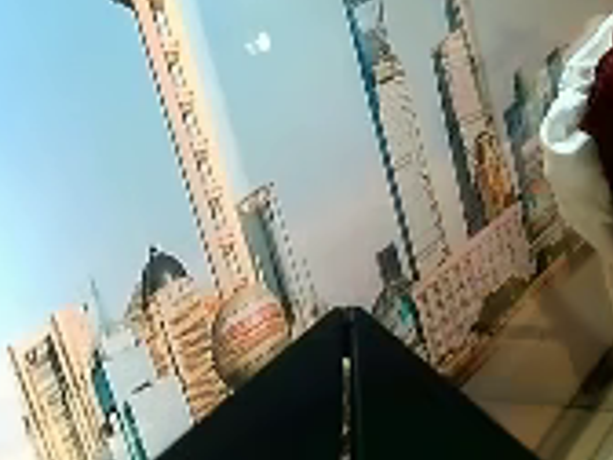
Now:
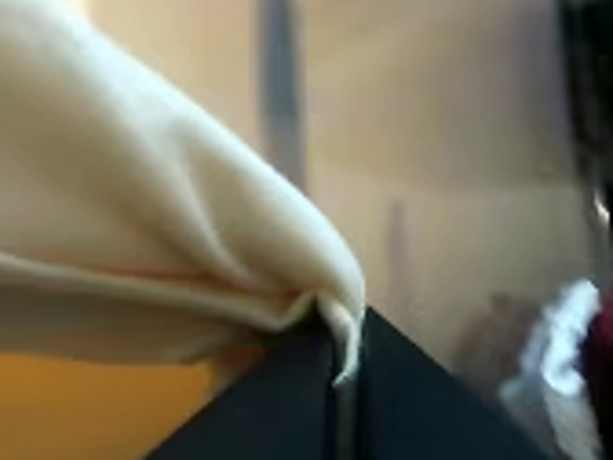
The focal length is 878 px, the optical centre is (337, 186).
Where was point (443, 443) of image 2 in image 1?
on the gripper
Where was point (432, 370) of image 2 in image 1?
on the gripper
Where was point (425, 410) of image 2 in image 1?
on the gripper
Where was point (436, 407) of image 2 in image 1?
on the gripper
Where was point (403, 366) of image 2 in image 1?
on the gripper
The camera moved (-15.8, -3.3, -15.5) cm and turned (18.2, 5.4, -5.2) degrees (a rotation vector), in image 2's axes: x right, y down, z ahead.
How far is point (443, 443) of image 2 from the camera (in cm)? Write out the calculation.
Same point in image 1: it moves with the camera, so can't triangulate
Estimated depth ~ 10.8 cm
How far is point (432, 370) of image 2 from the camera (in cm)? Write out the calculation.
Same point in image 1: it moves with the camera, so can't triangulate
Estimated depth ~ 13.4 cm
